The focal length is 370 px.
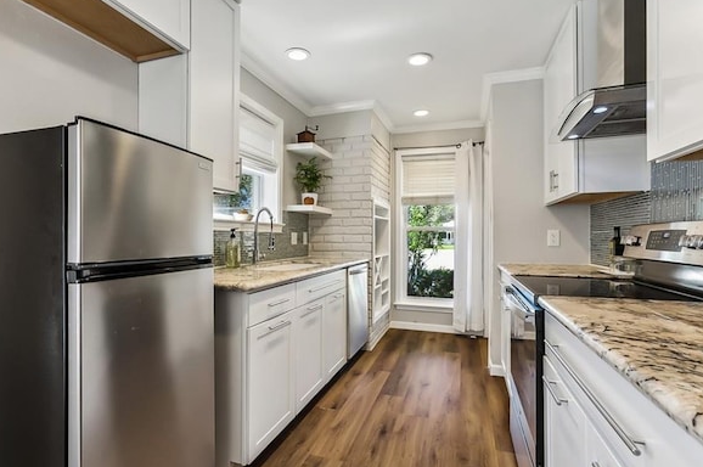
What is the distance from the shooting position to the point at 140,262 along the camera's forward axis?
1.15m

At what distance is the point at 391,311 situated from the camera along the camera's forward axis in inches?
178

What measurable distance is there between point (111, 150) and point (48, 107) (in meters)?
0.68

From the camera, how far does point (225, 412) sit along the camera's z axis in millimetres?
1700

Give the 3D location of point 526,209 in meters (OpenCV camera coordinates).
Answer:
(1.38, -0.18, 2.95)

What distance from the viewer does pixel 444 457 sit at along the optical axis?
6.23 ft

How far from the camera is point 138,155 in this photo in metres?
1.14

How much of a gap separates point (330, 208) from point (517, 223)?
1750 millimetres

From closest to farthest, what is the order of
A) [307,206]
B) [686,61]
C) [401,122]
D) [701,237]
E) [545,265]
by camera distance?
[686,61] → [701,237] → [545,265] → [307,206] → [401,122]

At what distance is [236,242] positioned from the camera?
8.28 ft

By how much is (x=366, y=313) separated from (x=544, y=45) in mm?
2594

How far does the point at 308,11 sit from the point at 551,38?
1.62 m

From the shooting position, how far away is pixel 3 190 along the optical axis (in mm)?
1049

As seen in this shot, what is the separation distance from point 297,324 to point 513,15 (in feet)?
7.41

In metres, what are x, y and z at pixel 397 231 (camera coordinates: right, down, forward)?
(0.56, -0.02, 4.56)

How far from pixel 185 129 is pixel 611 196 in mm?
2479

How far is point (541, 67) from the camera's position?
9.53 feet

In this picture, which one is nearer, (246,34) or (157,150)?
(157,150)

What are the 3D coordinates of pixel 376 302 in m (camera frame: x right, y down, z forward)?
(0.27, 0.75, 3.98)

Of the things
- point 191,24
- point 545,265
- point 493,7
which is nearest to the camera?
point 191,24

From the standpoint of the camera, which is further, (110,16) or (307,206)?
(307,206)

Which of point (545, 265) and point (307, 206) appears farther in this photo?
point (307, 206)

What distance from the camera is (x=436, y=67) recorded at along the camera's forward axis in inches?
115
